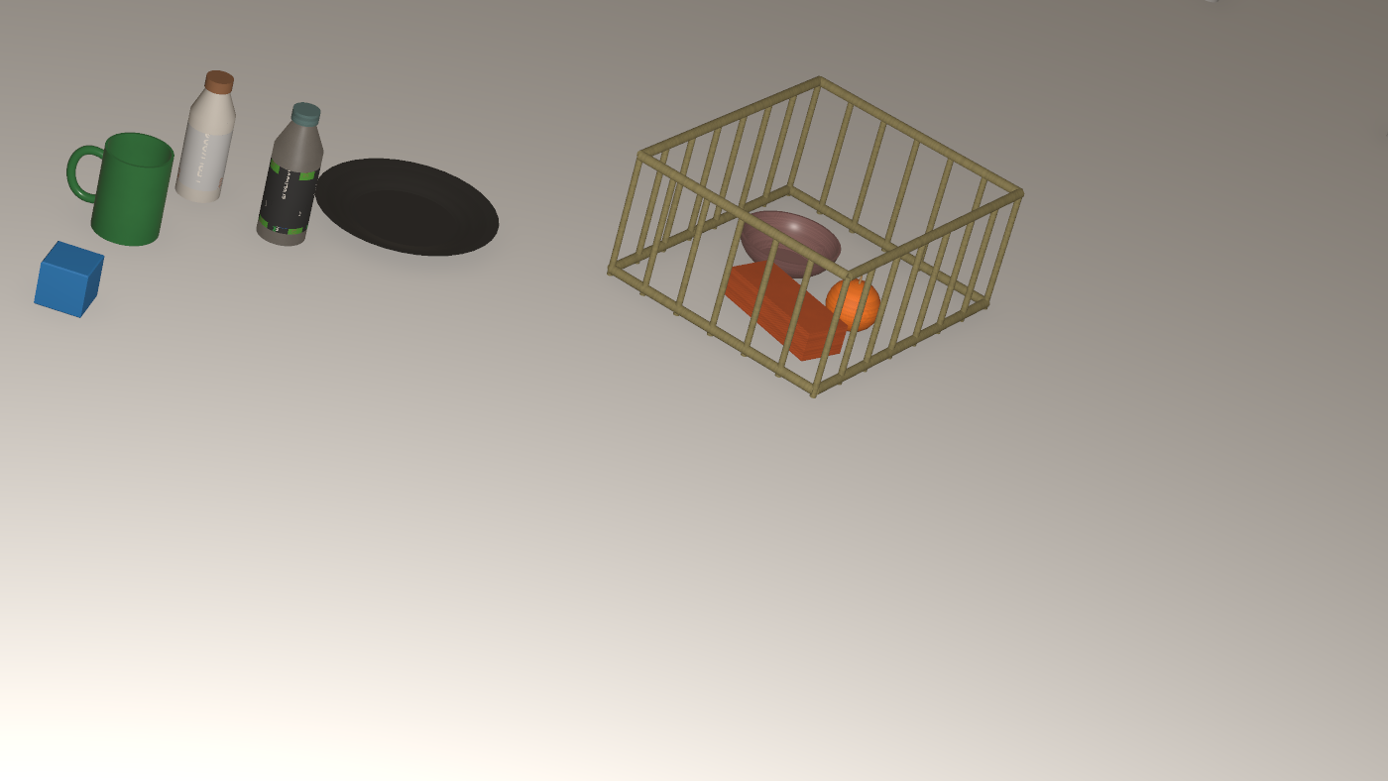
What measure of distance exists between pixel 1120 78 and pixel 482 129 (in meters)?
0.951

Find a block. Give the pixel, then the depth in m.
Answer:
(783, 308), 4.637 m

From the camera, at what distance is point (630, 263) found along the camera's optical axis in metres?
4.700

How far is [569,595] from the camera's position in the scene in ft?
13.563

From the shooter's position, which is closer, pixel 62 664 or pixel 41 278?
pixel 62 664

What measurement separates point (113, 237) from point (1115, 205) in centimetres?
128.8

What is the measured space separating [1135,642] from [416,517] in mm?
742

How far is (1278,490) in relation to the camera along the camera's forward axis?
462.9 centimetres

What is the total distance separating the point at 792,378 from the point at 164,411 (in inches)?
28.21

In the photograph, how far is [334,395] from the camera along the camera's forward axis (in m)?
4.341

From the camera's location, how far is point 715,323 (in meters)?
4.615

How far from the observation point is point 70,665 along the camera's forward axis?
12.628 ft

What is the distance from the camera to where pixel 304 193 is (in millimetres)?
4544

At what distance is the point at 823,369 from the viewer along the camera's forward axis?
4544 millimetres

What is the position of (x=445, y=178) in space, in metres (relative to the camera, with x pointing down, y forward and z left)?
(-0.237, 4.748, 0.278)

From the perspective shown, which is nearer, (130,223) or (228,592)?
(228,592)

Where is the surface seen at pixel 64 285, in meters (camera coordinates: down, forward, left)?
(-0.107, 4.337, 0.644)

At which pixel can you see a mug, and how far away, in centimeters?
(127, 187), 445.9 centimeters

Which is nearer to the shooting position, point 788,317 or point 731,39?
point 788,317
